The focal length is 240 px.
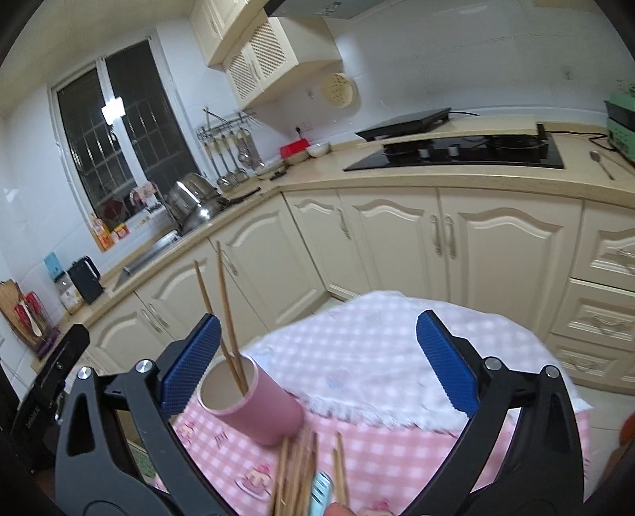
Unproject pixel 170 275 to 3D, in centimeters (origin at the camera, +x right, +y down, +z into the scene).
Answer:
(-64.8, 13.2, 91.6)

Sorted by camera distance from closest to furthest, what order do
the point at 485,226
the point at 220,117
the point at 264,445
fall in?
the point at 264,445 < the point at 485,226 < the point at 220,117

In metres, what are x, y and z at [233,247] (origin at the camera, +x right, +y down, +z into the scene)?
(-0.399, 0.010, 1.089)

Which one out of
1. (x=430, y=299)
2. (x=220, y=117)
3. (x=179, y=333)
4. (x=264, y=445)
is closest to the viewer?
(x=264, y=445)

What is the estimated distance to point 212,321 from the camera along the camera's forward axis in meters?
0.100

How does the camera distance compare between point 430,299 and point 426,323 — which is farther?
point 430,299

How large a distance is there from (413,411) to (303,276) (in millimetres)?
1180

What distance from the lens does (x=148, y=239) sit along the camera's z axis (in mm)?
1279

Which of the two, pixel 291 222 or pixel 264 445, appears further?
pixel 291 222

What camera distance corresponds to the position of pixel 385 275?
0.971m

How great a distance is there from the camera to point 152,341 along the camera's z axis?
87.5 cm

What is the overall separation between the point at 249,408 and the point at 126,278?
1127 mm

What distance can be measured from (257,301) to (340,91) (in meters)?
1.240

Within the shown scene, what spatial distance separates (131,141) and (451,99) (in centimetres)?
185.1

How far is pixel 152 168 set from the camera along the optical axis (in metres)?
1.295

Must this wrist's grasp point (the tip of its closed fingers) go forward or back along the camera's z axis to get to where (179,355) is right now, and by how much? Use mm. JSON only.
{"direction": "back", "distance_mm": 57}

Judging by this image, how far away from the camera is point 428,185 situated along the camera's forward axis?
59.3 cm

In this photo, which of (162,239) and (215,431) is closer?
(215,431)

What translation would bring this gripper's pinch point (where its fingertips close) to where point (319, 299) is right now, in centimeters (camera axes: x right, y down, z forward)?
(-0.2, 29.2, 134.1)

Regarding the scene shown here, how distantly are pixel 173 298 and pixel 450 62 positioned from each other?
5.202 ft

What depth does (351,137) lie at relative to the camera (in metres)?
1.392

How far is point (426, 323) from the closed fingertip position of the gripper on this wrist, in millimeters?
55

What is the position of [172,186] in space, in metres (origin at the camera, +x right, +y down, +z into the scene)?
(-1.000, -0.396, 1.412)

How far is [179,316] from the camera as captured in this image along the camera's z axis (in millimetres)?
952

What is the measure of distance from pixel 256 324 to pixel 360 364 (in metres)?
1.039

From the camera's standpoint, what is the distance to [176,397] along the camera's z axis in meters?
0.061

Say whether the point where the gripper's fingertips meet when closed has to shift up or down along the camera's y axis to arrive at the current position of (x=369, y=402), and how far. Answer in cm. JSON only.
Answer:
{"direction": "down", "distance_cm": 14.8}
